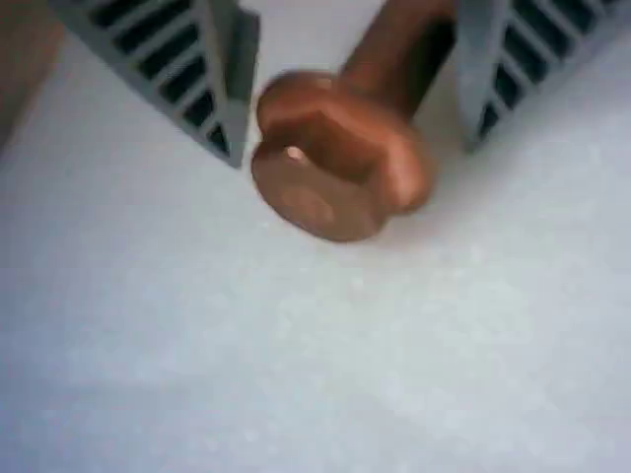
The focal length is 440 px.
what depth is the spot at (311, 61) at
Measure in cm. Number only. 11.7
Estimate the distance that separates the spot at (192, 150) and the spot at (0, 331). Measure in cm. Number only. 7.3
What distance is the spot at (290, 234) from the camera at? Measure in cm. Number only. 13.9
Give me the range from the camera to the spot at (192, 150). Measure in cm. Number only. 11.7
Guess how far the spot at (0, 331) is from the lens. Measure in cm. Number only. 12.2
